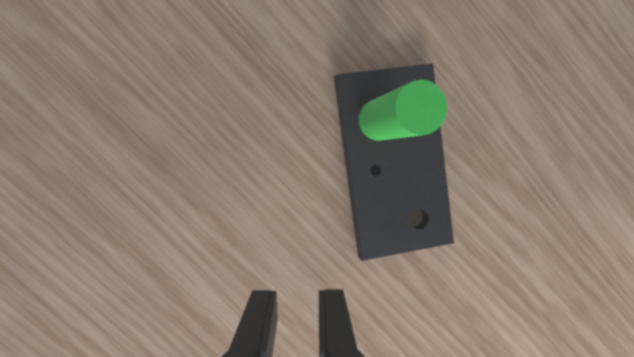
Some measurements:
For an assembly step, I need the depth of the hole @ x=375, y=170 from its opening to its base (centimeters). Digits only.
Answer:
0.4
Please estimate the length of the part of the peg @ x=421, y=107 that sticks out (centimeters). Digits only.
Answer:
5.8
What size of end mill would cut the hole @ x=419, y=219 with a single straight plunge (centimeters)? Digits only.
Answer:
1.2
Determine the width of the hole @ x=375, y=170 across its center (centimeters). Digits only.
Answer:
0.7
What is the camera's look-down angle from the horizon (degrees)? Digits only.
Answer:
80
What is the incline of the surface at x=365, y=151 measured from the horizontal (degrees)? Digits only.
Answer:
0
